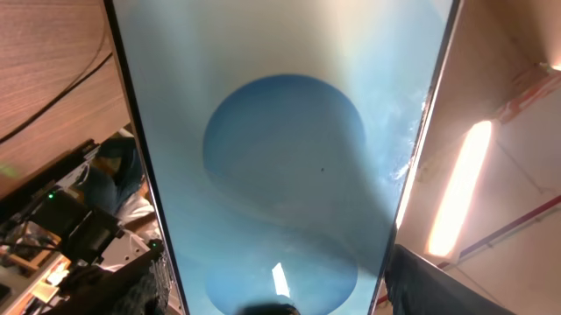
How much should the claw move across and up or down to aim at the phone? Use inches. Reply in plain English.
Move 0.0 inches right and 2.3 inches up.

